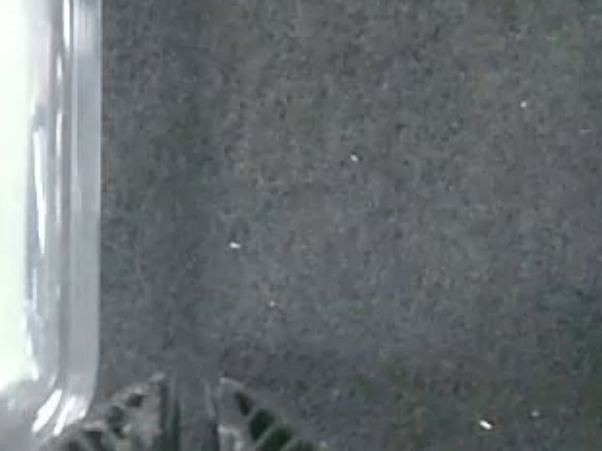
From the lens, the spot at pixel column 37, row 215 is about 13.9 cm away.
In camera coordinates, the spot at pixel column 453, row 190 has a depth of 14.6 cm.
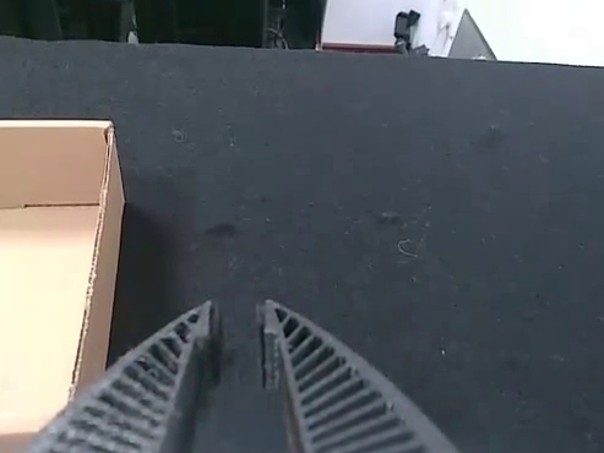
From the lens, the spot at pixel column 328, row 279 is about 26.2 cm away.
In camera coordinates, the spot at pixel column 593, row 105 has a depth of 38.1 cm.
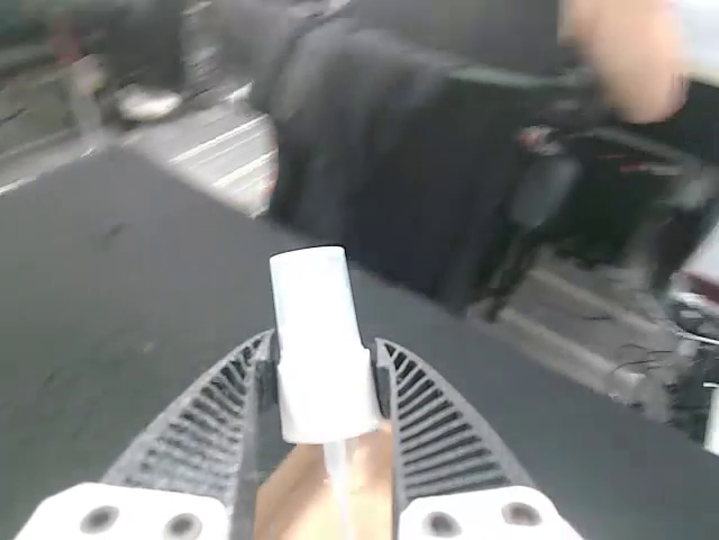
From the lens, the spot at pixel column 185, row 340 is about 48.2 cm away.
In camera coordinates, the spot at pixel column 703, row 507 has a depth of 40.0 cm.
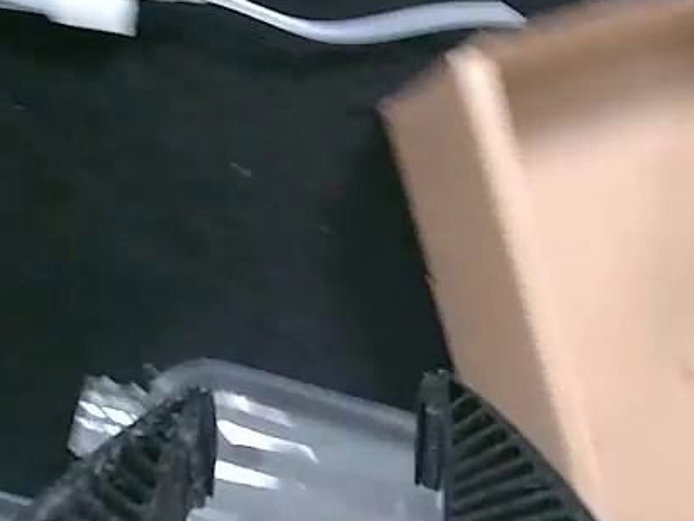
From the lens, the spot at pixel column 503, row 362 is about 19.6 cm away.
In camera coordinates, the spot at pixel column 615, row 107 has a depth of 25.0 cm.
